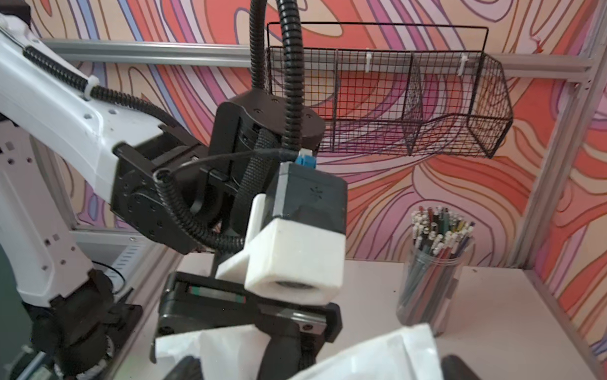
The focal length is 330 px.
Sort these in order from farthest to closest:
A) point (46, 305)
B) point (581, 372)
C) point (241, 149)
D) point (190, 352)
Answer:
point (581, 372) > point (46, 305) > point (241, 149) > point (190, 352)

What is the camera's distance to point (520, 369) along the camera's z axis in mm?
488

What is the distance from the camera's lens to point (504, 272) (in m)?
0.660

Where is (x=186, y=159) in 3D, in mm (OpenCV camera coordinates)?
(-98, -24, 285)

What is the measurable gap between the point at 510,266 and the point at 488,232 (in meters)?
0.091

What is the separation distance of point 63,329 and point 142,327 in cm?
15.5

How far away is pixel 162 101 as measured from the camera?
0.643m

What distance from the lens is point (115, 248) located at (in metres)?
0.729

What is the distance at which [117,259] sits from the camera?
0.696 metres

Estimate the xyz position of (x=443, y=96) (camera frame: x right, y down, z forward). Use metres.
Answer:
(0.252, -0.156, 0.585)

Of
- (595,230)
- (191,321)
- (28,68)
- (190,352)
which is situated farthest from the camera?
(595,230)

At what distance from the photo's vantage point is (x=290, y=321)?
184 mm

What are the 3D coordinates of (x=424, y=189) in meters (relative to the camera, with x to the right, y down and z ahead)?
(0.252, -0.002, 0.678)

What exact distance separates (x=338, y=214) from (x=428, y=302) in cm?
44.4

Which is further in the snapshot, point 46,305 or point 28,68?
point 46,305

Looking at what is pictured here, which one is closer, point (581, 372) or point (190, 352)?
point (190, 352)

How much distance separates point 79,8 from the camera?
1.928 feet

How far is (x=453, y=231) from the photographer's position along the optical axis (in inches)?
19.02

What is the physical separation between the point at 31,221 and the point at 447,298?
55.1cm

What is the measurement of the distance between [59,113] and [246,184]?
16.6 centimetres

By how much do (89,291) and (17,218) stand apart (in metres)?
0.123

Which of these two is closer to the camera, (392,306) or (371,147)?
(392,306)

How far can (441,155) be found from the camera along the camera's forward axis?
25.25 inches
